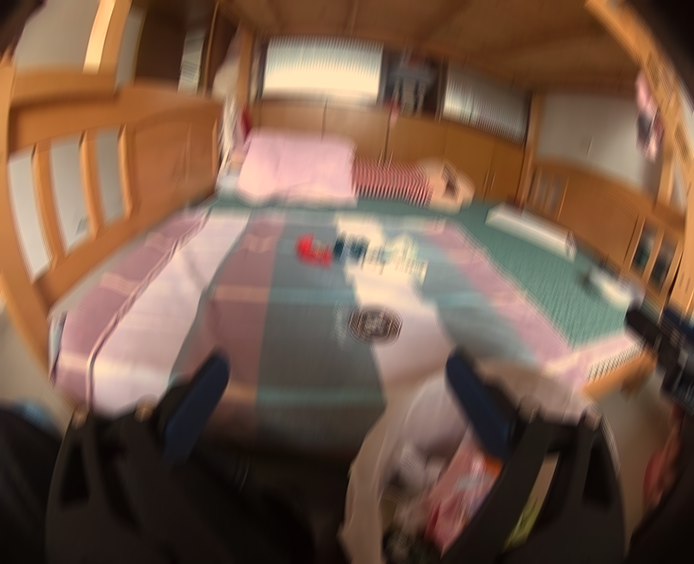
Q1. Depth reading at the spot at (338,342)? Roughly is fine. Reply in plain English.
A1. I'd estimate 367 millimeters.

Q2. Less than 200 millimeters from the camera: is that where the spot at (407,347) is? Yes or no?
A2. No

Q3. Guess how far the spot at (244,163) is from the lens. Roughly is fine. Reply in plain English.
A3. The depth is 948 millimeters.

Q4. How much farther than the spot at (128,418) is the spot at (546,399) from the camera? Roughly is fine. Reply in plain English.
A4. I'd say 154 millimeters.

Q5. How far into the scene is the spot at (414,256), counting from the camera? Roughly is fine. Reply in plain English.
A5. Its depth is about 585 millimeters.

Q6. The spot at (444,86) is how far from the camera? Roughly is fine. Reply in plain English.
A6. 1249 millimeters.

